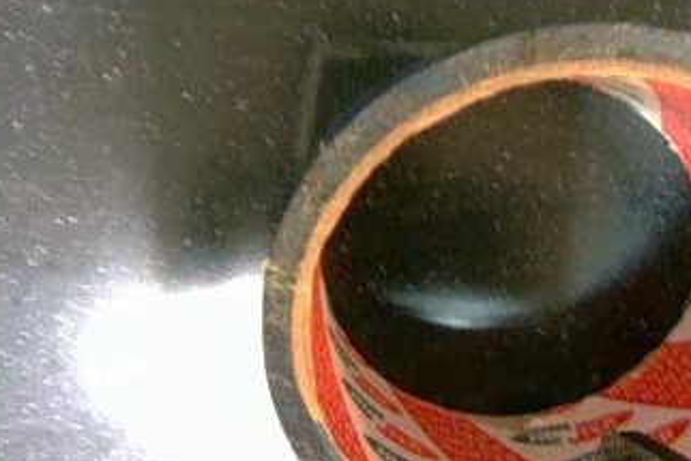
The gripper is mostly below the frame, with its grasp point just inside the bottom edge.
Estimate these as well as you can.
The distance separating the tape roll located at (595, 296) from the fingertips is 0.09 m.
